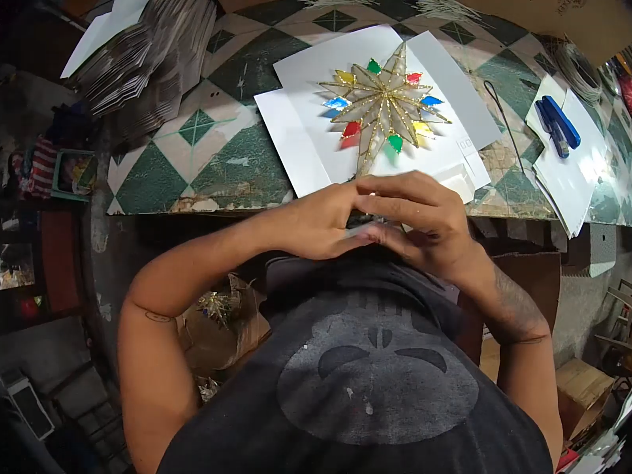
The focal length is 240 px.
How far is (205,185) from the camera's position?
14.87 inches

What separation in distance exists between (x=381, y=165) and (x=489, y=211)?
18.7cm

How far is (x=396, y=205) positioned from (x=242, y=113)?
12.30 inches

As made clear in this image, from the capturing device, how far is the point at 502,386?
0.712 ft

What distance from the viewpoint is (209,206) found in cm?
37.9

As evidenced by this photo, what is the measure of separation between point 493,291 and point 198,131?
52.9 centimetres

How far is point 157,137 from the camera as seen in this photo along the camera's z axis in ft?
1.317

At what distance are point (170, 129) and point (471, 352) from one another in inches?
34.01

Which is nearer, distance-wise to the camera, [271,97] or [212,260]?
[212,260]

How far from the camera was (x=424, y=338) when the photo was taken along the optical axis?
0.949ft

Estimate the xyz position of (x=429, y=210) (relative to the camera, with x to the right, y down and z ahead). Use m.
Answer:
(0.097, -0.022, 0.193)

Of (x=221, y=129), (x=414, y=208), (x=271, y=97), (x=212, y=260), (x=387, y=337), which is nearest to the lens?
(x=414, y=208)

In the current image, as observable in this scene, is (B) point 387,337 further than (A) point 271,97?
No

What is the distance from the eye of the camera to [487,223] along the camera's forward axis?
0.973 meters

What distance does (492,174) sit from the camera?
0.991ft

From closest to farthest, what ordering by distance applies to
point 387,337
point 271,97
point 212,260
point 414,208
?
point 414,208 < point 212,260 < point 387,337 < point 271,97

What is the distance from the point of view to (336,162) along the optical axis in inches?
13.45

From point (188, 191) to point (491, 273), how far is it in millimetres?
480

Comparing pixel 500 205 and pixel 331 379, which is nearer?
pixel 331 379

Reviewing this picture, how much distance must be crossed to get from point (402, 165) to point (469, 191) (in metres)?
0.111

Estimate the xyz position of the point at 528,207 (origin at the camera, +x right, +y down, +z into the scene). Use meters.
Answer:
(0.354, -0.047, 0.290)

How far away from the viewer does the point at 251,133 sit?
0.362m

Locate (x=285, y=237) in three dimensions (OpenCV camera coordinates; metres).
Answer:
(-0.031, 0.000, 0.245)
